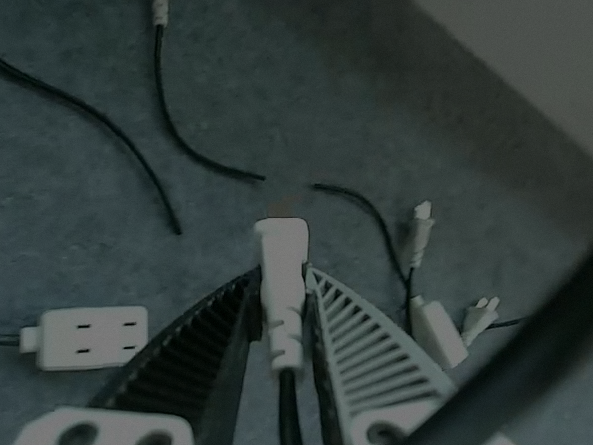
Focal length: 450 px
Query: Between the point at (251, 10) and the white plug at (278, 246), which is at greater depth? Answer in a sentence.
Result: From the camera's viewpoint, the farther of the point at (251, 10) and the white plug at (278, 246) is the point at (251, 10).
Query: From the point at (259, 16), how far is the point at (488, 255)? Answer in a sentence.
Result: Measured point to point, the point at (259, 16) and the point at (488, 255) are 0.289 m apart.
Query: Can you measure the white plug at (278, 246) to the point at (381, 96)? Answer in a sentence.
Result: The 3D distance between the white plug at (278, 246) and the point at (381, 96) comes to 0.287 m.
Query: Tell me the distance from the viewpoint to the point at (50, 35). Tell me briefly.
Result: The depth of the point at (50, 35) is 0.250 m.
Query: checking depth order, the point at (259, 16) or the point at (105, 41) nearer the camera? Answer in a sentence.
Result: Between the point at (259, 16) and the point at (105, 41), the one closer to the camera is the point at (105, 41).
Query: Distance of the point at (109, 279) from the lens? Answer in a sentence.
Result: Seen from the camera, the point at (109, 279) lies at a depth of 0.251 m.
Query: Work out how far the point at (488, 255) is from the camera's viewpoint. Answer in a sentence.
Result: Seen from the camera, the point at (488, 255) lies at a depth of 0.425 m.
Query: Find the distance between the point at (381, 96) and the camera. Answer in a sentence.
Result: From the lens, the point at (381, 96) is about 0.380 m away.
